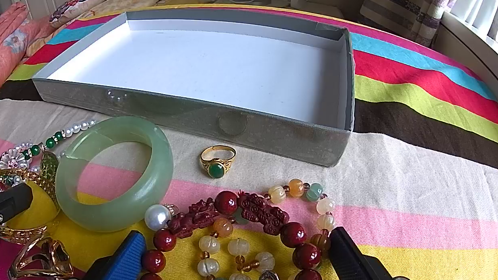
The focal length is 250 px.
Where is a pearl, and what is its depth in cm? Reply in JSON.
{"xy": [156, 215], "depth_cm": 11.7}
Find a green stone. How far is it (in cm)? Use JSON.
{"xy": [215, 169], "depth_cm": 13.9}
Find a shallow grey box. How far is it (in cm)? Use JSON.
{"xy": [250, 79], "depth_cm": 20.2}
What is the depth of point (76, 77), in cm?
22.4
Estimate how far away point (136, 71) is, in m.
0.219
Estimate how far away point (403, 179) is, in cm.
14.1
